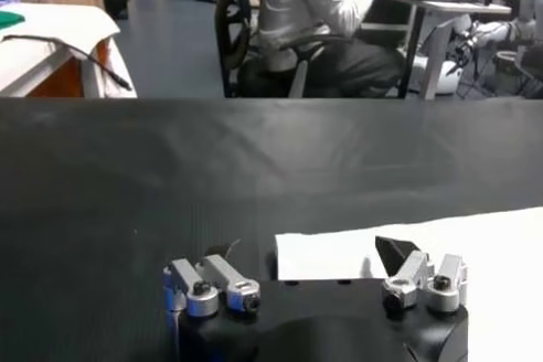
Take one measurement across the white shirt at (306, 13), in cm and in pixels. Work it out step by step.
Actual size: about 38.7 cm
Endpoints: (263, 0), (357, 29)
Size in pixels = sqrt((357 - 263)^2 + (29 - 0)^2) = 98 px
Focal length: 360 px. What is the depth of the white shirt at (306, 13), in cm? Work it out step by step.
Distance = focal length * actual size / size in pixels = 360 * 38.7 / 98 = 142.2 cm
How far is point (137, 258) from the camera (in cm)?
23.6
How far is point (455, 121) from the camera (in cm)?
43.7
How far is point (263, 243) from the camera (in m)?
0.26
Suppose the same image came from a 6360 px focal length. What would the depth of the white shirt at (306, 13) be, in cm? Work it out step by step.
Distance = focal length * actual size / size in pixels = 6360 * 38.7 / 98 = 2511.6 cm
